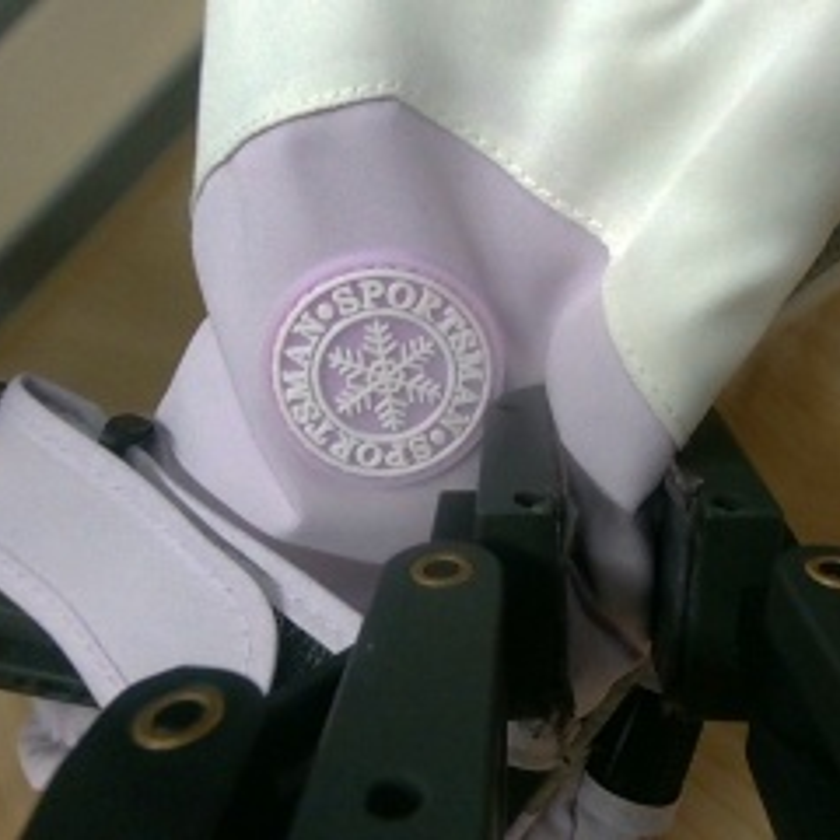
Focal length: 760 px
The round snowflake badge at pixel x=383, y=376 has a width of 3 centimeters.
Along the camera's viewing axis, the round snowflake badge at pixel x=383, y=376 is 9 centimeters out.
